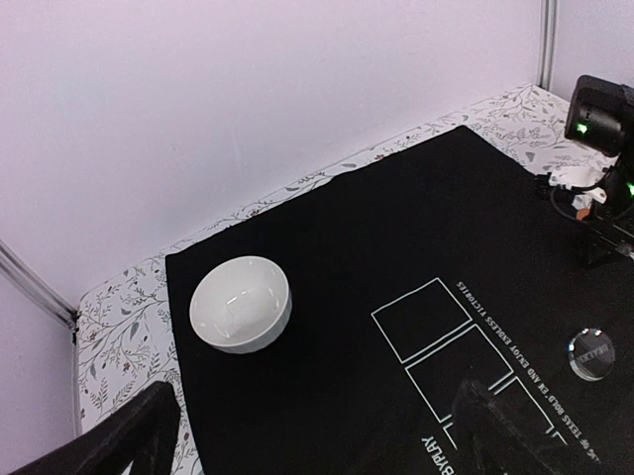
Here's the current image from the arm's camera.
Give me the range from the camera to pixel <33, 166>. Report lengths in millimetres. 360 millimetres
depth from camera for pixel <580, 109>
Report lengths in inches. 9 inches
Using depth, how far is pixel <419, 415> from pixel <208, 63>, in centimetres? 49 centimetres
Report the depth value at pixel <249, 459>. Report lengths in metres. 0.29 metres
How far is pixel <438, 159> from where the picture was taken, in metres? 0.54 metres
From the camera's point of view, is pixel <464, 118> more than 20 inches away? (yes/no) yes
